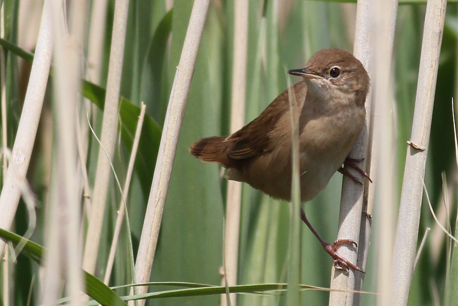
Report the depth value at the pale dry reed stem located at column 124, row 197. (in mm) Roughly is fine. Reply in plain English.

About 354 millimetres from the camera.

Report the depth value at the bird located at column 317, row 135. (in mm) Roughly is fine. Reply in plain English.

About 386 millimetres from the camera.

